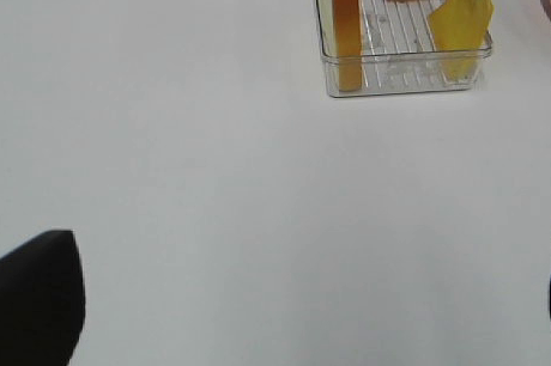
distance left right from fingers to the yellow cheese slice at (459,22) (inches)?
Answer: right by 4.9 inches
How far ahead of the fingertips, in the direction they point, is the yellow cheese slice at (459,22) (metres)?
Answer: 0.390 metres
